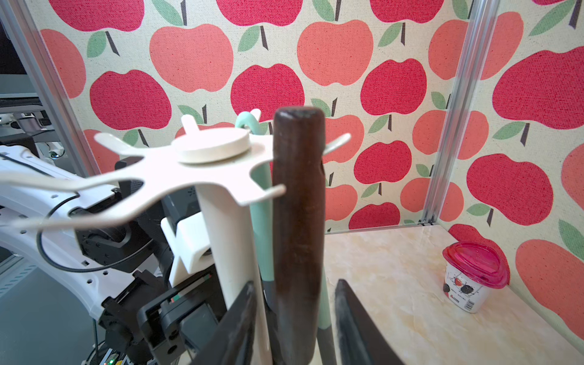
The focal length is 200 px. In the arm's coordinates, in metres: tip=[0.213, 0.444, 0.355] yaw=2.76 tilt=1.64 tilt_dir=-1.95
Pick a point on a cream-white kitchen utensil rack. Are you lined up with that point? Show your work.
Cream-white kitchen utensil rack: pixel (209, 148)
Going straight down, the gripper lands at: (294, 292)
Error right in the picture ≈ -0.028 m
Error up in the picture ≈ -0.006 m, ignoring height (the point only appears above the landing spot because of the viewpoint)
Picture right, in the arm's axes = (cos(yaw), sin(yaw)) = (cos(2.76), sin(2.76)) = (-0.928, 0.372)
Picture up, in the arm's axes = (-sin(yaw), cos(yaw)) = (-0.372, -0.928)
Move = error right × picture right + error up × picture up = -0.028 × (-0.928, 0.372) + (-0.006) × (-0.372, -0.928) = (0.028, -0.005) m
New position = tip + move = (0.213, 0.444) + (0.028, -0.005) = (0.241, 0.439) m
Length of the move = √(0.028² + (-0.005)²) = 0.028 m
Lined up (within 0.02 m)? 0.028 ≥ 0.02, so no
